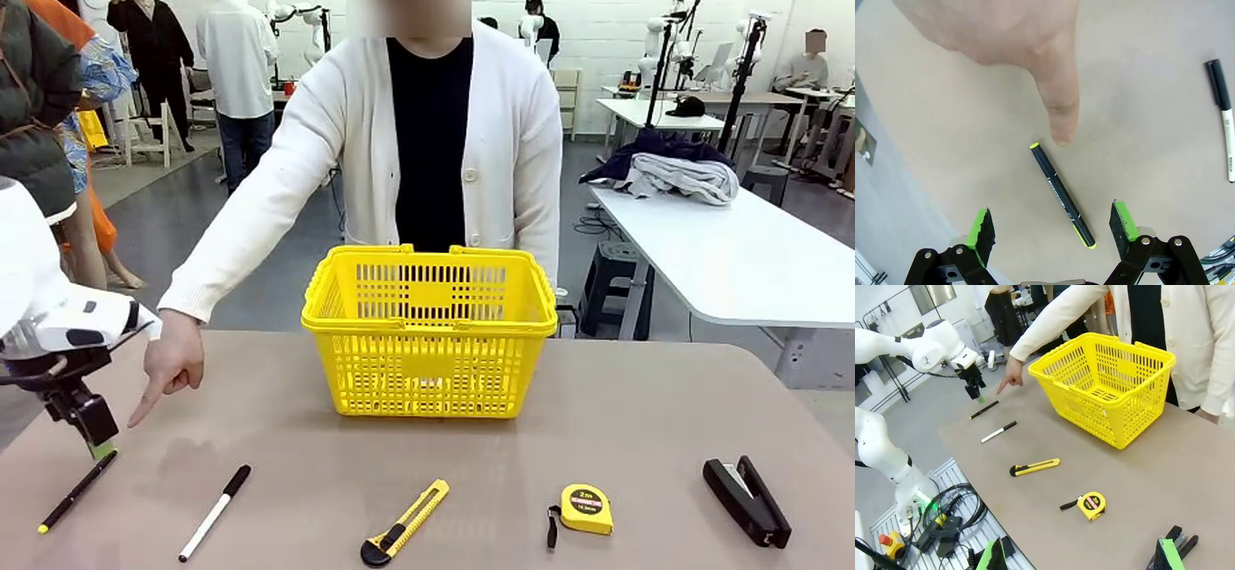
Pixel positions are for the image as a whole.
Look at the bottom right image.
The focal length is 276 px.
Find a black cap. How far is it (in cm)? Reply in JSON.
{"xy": [1011, 425], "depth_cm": 90.9}
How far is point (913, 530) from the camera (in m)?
0.827
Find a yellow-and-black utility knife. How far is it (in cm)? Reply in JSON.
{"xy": [1035, 468], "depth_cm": 74.1}
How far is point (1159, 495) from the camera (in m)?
0.607
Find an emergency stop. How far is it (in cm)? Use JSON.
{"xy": [892, 545], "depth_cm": 78.1}
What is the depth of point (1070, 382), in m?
0.870
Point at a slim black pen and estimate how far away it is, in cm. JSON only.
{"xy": [984, 408], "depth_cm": 103.1}
